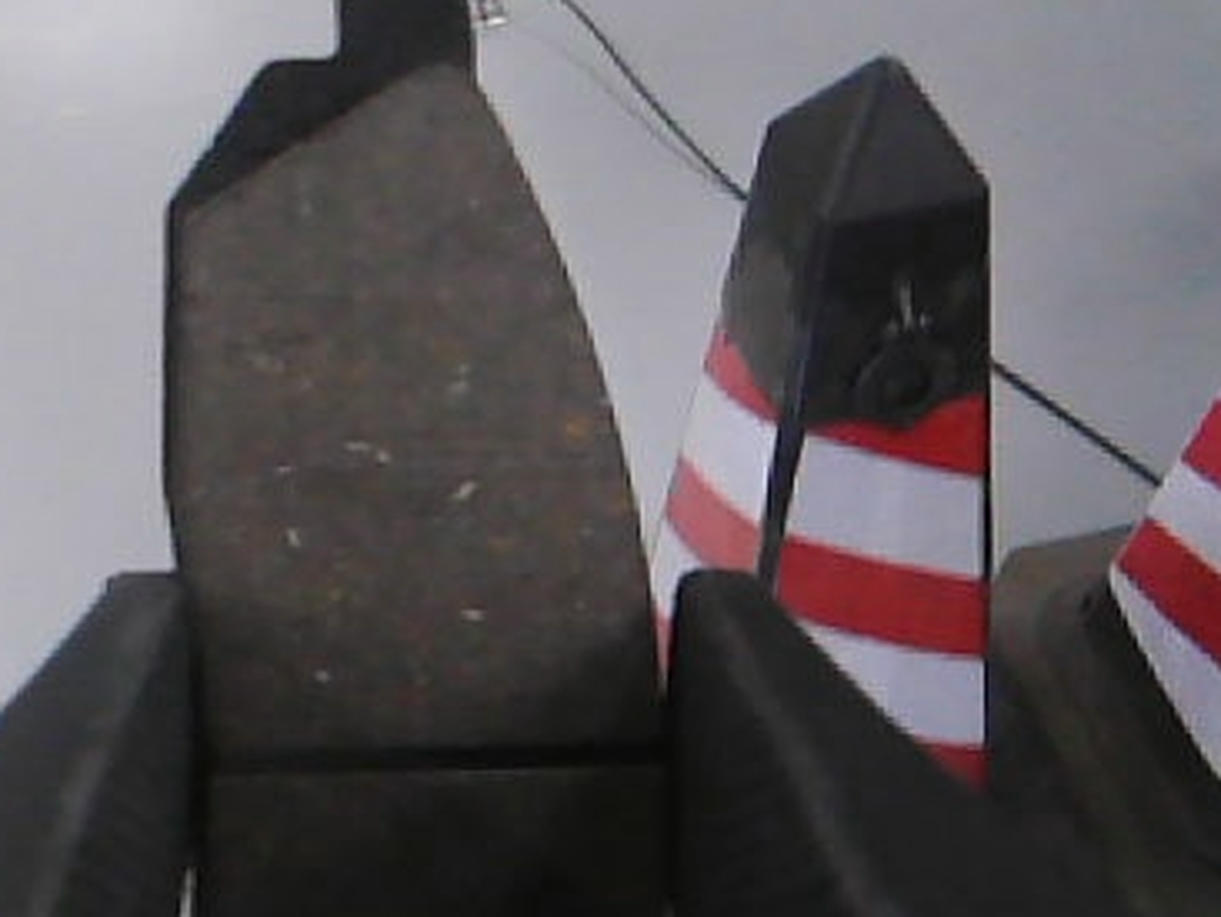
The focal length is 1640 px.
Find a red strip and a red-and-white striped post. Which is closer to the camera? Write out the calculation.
Red strip: at (1192, 598), depth ≈ 112.5 cm
Red-and-white striped post: at (829, 475), depth ≈ 85.9 cm
Compare the depths: 85.9 < 112.5
Closer to the camera: red-and-white striped post
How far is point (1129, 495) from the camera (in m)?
1.413
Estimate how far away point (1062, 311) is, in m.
1.587
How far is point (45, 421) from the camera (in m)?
1.582
